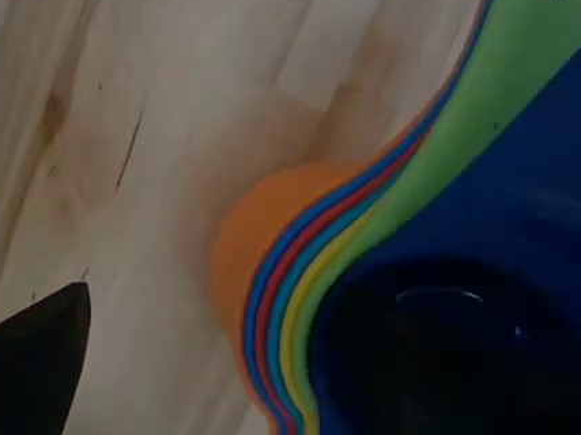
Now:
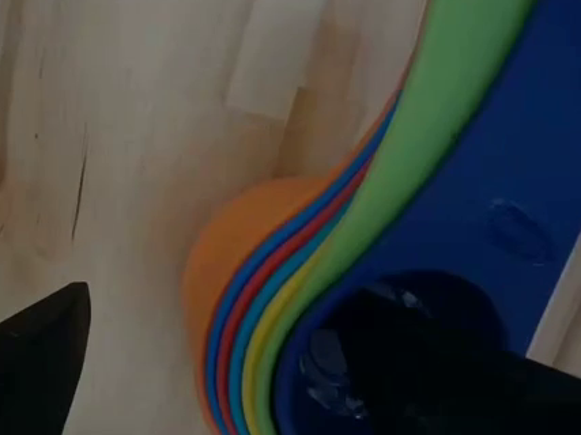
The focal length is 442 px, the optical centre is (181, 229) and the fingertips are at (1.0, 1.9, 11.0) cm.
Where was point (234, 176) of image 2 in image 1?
[273, 154]
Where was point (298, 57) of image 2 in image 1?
[344, 56]
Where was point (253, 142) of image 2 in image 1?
[294, 126]
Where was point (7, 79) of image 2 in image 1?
[82, 31]
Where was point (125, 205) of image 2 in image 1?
[169, 167]
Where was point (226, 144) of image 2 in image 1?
[269, 125]
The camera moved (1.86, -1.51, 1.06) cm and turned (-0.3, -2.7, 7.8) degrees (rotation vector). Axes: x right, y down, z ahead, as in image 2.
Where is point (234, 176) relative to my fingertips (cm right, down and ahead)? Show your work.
Match in image 1: (273, 154)
Lens distortion: small
Corrected for the turn = (273, 154) rotated by (0.3, 2.7, -7.8) degrees = (284, 137)
Disparity in x = 284 - 234 = 50 px
Pixels from centre = 284 - 181 = 103 px
Depth = (focal length * move right - pixels from centre * move ahead) / disparity = (442 * 1.86 - 103 * 1.06) / 50 = (822.12 - 109.18) / 50 = 712.94 / 50 = 14.3 cm
Right of the camera = (x - centre x) * depth / focal length = (234 - 181) * 14.3 / 442 = 1.7 cm
Down from the camera = (y - centre y) * depth / focal length = (176 - 229) * 14.3 / 442 = -1.7 cm
Offset = (right, down, depth) - fingertips = (1.7, -1.7, 14.3) - (1.0, 1.9, 11.0) = (0.7, -3.6, 3.3) cm
Would closing now pinch that exact spot? no
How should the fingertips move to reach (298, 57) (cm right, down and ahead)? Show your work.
Match in image 1: (344, 56)
Lens distortion: small
Corrected for the turn = (344, 56) rotated by (0.3, 2.7, -7.8) degrees = (343, 28)
Disparity in x = 343 - 298 = 45 px
Pixels from centre = 343 - 181 = 162 px
Depth = (focal length * move right - pixels from centre * move ahead) / disparity = (442 * 1.86 - 162 * 1.06) / 45 = (822.12 - 171.72) / 45 = 650.4 / 45 = 14.5 cm
Right of the camera = (x - centre x) * depth / focal length = (298 - 181) * 14.5 / 442 = 3.8 cm
Down from the camera = (y - centre y) * depth / focal length = (57 - 229) * 14.5 / 442 = -5.6 cm
Offset = (right, down, depth) - fingertips = (3.8, -5.6, 14.5) - (1.0, 1.9, 11.0) = (2.8, -7.5, 3.5) cm
Would closing now pinch that exact spot? no
